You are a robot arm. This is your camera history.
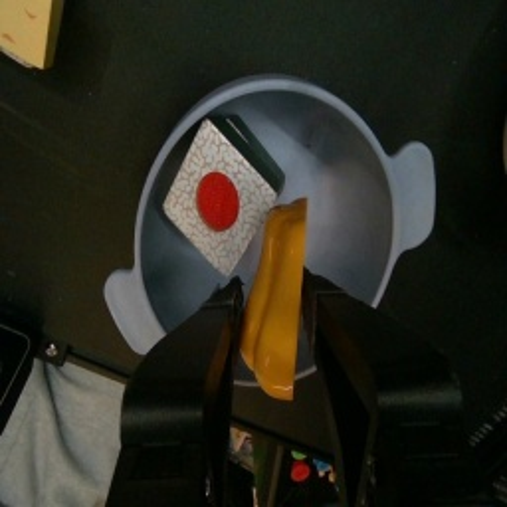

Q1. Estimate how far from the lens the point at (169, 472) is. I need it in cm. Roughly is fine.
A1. 7cm or so.

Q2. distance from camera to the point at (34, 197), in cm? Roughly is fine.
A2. I'd say 20cm.

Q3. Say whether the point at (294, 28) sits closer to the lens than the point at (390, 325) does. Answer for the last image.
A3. No

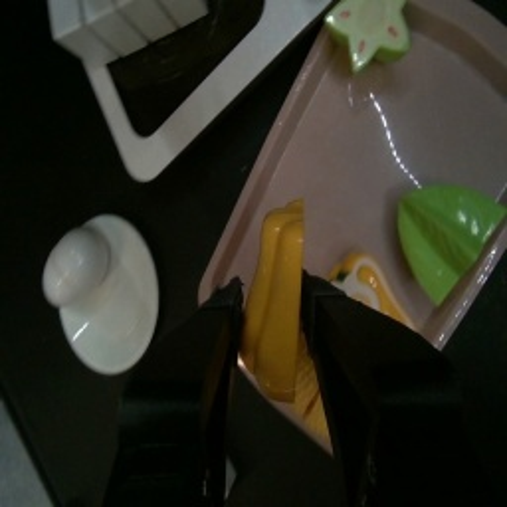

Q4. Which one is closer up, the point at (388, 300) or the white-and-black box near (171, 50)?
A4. It looks like the point at (388, 300) is nearer.

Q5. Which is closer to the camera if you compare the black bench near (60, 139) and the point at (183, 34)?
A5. The point at (183, 34), it seems.

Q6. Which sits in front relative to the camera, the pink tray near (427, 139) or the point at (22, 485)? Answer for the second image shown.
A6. The nearer one is the pink tray near (427, 139).

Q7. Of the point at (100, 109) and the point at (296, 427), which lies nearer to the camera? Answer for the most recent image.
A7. The point at (296, 427), I think.

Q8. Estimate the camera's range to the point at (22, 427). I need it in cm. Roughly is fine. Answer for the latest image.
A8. It's about 31cm away.

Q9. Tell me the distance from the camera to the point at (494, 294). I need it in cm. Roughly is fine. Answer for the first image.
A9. About 25cm from the camera.

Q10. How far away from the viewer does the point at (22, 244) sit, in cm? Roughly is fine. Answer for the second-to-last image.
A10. About 22cm.

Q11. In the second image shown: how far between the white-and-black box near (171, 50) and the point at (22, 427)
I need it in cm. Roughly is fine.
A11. That's roughly 31cm.

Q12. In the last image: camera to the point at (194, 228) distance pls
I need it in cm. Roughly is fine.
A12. It's about 24cm away.

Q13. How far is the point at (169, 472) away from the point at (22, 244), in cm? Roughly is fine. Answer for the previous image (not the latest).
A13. They're about 21cm apart.

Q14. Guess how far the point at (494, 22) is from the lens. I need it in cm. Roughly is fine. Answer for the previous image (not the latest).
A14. It's 17cm away.

